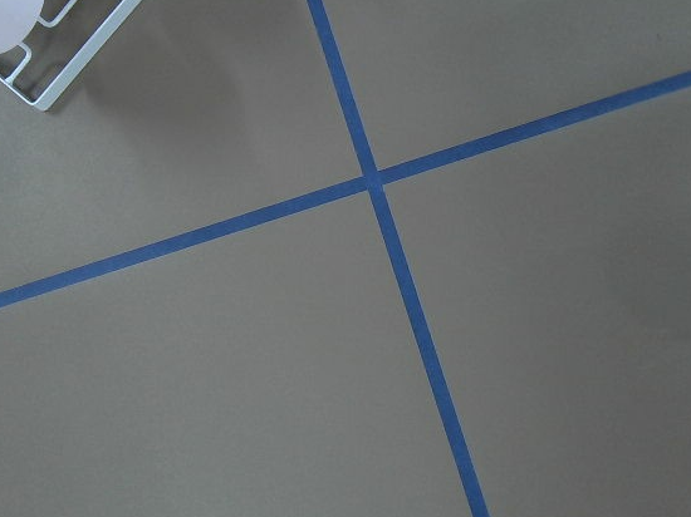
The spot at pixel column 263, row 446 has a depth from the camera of 379 millimetres.
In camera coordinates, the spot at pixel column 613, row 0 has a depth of 384 millimetres.
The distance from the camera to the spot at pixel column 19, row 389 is 391 millimetres.
